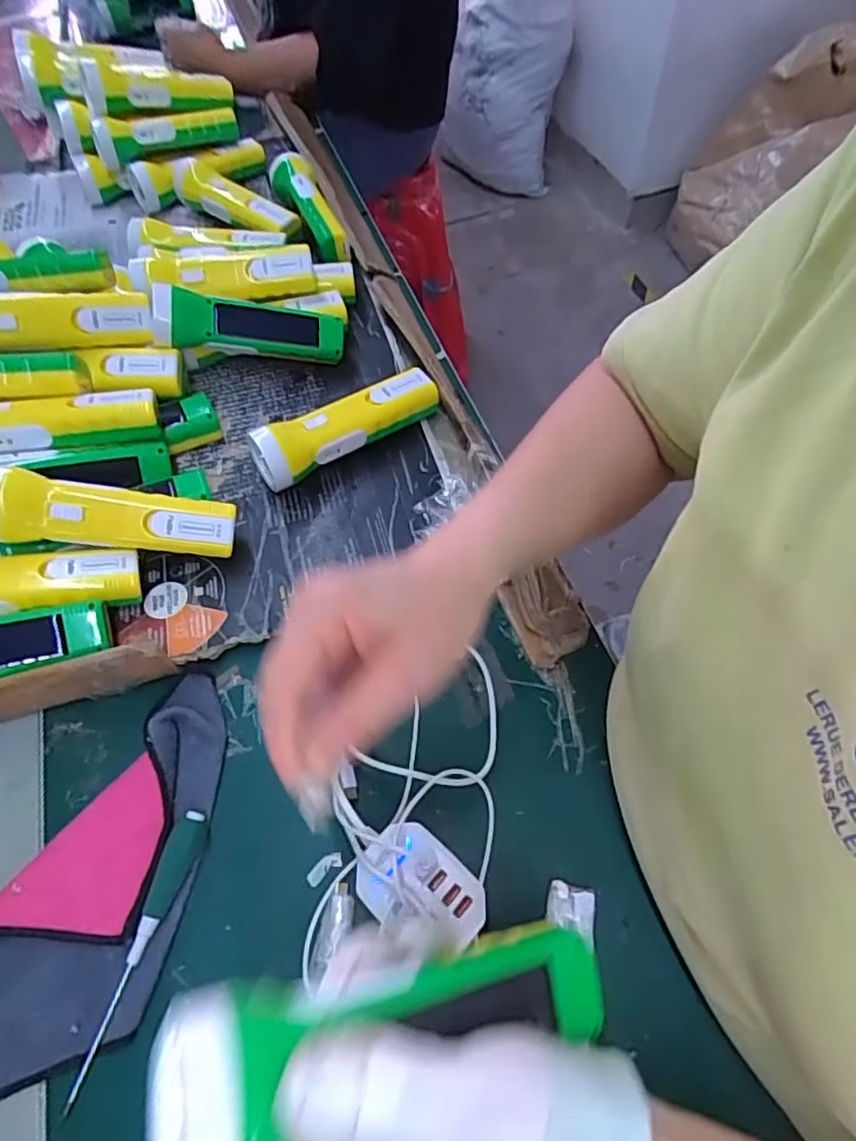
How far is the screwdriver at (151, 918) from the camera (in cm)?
34.9
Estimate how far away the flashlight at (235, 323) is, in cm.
56.2
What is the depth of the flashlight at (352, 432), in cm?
52.5
